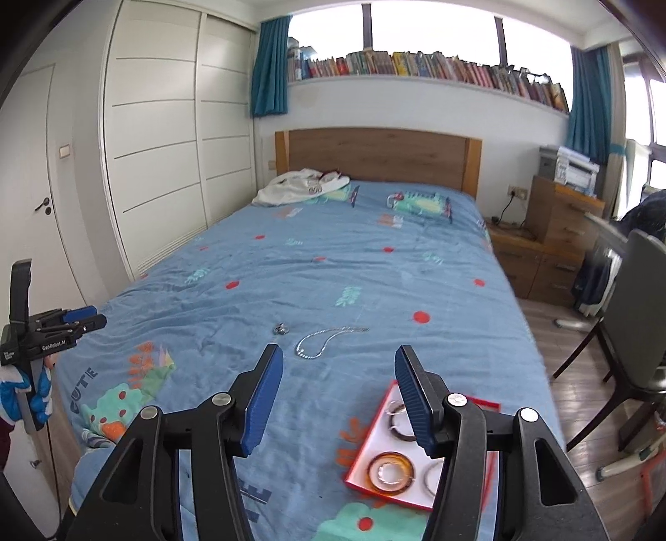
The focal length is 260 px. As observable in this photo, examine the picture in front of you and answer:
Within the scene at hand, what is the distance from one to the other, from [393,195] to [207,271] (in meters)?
1.10

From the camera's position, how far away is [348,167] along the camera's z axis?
1.77 meters

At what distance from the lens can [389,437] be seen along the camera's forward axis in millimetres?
359

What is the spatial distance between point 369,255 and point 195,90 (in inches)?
62.60

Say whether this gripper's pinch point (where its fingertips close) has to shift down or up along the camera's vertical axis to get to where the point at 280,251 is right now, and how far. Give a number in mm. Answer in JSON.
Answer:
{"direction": "up", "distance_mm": 157}

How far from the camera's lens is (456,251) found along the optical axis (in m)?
0.96

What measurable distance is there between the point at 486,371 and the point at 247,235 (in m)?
1.04

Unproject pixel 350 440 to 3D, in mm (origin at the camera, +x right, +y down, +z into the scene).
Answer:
(18, 250, 355)

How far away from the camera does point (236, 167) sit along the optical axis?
181.3 cm

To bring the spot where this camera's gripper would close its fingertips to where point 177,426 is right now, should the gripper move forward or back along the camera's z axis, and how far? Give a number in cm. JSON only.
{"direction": "back", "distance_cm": 6.4}

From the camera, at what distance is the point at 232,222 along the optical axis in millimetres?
1281

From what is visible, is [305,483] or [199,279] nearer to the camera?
[305,483]

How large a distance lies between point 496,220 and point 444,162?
1.825 ft

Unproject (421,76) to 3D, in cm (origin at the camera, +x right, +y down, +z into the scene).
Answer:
(58.5, -147.5, 131.0)

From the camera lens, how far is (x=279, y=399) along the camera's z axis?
1.383 ft

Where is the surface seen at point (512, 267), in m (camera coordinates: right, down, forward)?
(1.146, -0.111, 1.422)

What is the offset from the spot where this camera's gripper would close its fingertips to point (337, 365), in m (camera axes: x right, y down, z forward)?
(-0.004, 0.124, 0.363)

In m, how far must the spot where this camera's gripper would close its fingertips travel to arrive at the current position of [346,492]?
0.31

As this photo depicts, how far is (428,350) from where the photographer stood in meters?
0.52

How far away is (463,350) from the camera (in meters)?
0.51

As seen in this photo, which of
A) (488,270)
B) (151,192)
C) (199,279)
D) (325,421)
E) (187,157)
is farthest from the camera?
(187,157)

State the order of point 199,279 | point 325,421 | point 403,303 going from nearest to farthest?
point 325,421
point 403,303
point 199,279

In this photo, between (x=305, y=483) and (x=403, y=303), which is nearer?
(x=305, y=483)

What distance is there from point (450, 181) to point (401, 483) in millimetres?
1790

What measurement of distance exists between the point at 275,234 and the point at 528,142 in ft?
6.06

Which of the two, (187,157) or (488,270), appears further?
(187,157)

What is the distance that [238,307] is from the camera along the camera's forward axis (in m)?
0.64
